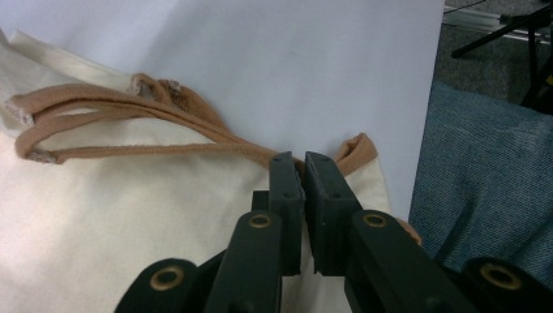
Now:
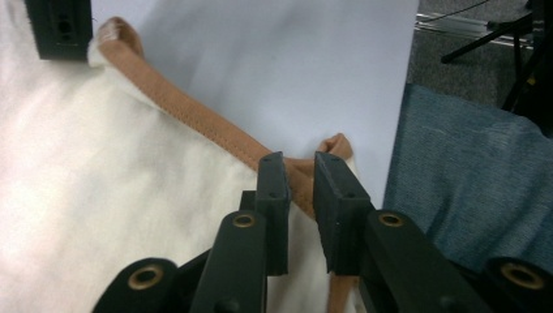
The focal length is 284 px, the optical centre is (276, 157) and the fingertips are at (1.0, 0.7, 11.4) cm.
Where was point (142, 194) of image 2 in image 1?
[154, 200]
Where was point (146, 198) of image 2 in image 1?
[158, 204]
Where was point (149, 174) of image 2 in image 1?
[161, 178]
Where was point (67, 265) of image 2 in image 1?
[76, 275]
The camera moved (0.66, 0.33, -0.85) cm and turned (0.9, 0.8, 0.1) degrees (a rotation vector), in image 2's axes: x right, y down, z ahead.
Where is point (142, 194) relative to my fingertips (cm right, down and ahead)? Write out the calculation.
Match in image 1: (154, 200)
Lens distortion: small
Without the rotation = (154, 200) rotated by (-0.9, -0.8, -0.1) degrees = (149, 205)
Disparity in y = 205 - 194 = 11 px
Pixels from centre = 205 - 157 = 48 px
Depth = (focal length × move down - pixels from centre × move ahead) / disparity = (284 × 0.33 - 48 × (-0.85)) / 11 = (93.72 - (-40.8)) / 11 = 134.52 / 11 = 12.2 cm
Right of the camera = (x - centre x) × depth / focal length = (142 - 276) × 12.2 / 284 = -5.8 cm
Down from the camera = (y - centre y) × depth / focal length = (194 - 157) × 12.2 / 284 = 1.6 cm
Offset = (right, down, depth) - fingertips = (-5.8, 1.6, 12.2) - (1.0, 0.7, 11.4) = (-6.8, 0.9, 0.8) cm
Would closing now pinch that exact spot? no
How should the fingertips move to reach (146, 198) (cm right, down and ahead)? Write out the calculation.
Match in image 1: (158, 204)
Lens distortion: small
Without the rotation = (158, 204) rotated by (-0.9, -0.8, -0.1) degrees = (153, 209)
Disparity in y = 209 - 198 = 11 px
Pixels from centre = 209 - 157 = 52 px
Depth = (focal length × move down - pixels from centre × move ahead) / disparity = (284 × 0.33 - 52 × (-0.85)) / 11 = (93.72 - (-44.2)) / 11 = 137.92 / 11 = 12.5 cm
Right of the camera = (x - centre x) × depth / focal length = (146 - 276) × 12.5 / 284 = -5.7 cm
Down from the camera = (y - centre y) × depth / focal length = (198 - 157) × 12.5 / 284 = 1.8 cm
Offset = (right, down, depth) - fingertips = (-5.7, 1.8, 12.5) - (1.0, 0.7, 11.4) = (-6.7, 1.1, 1.1) cm
Would closing now pinch that exact spot? no
